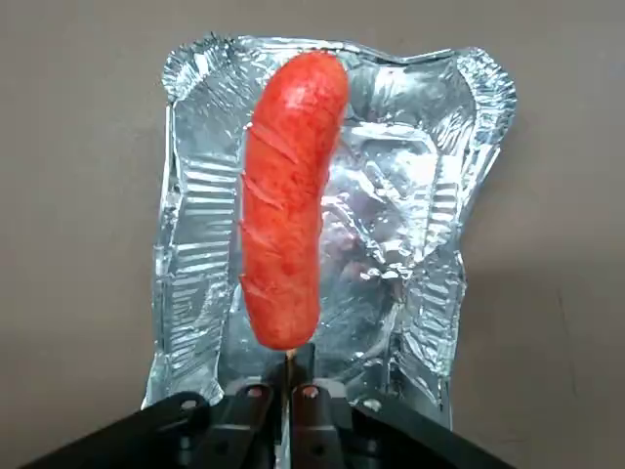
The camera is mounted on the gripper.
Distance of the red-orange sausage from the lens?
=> 10.4cm
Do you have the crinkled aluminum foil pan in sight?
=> yep
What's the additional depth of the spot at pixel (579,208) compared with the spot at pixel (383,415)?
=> 10.7cm
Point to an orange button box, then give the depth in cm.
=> I don't see the orange button box anywhere in the frame.
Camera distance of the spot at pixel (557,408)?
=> 21.4cm
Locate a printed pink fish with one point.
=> I can't spot any printed pink fish.
